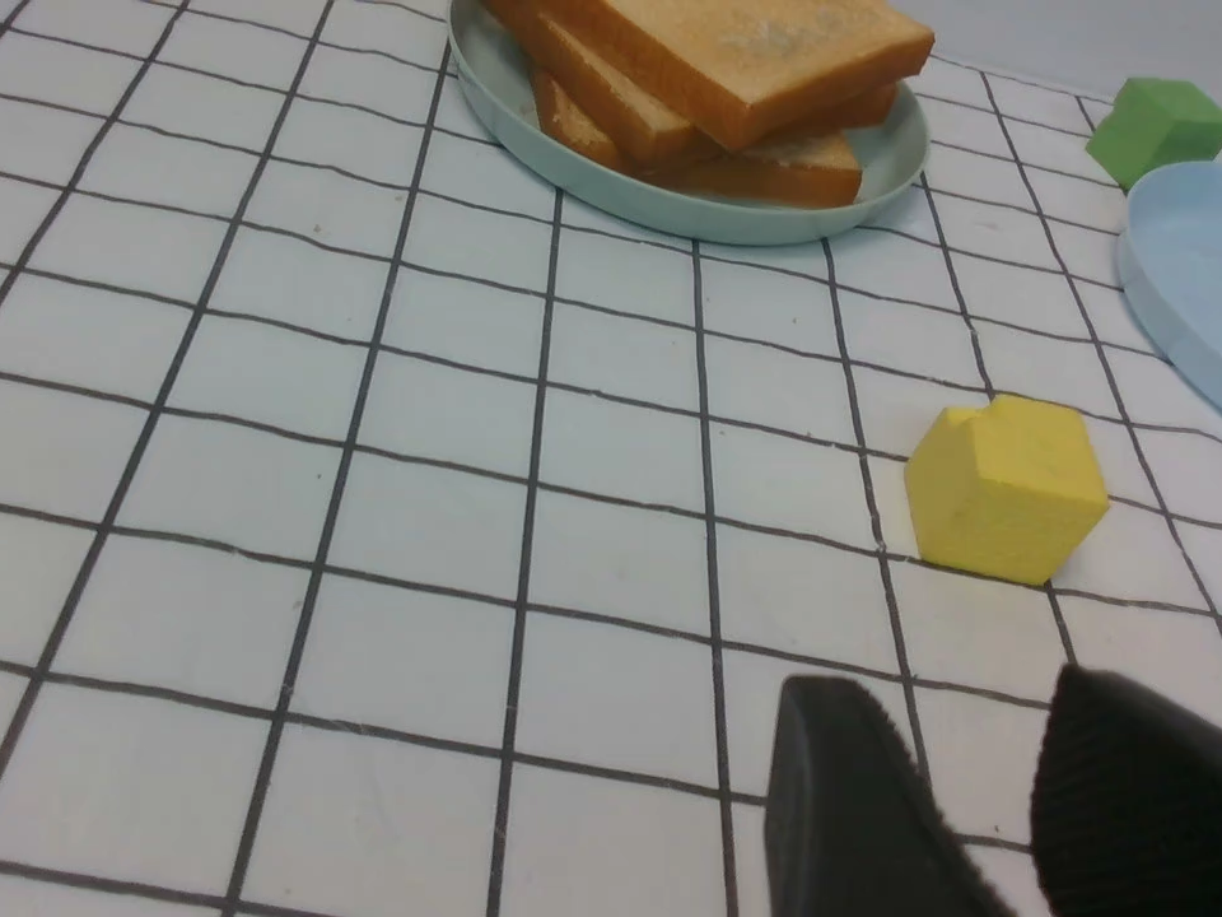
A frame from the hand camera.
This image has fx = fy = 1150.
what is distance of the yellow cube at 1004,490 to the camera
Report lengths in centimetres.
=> The camera sees the yellow cube at 1004,490 at a depth of 28.8 centimetres.
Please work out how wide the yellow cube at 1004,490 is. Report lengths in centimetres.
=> The true width of the yellow cube at 1004,490 is 5.3 centimetres.
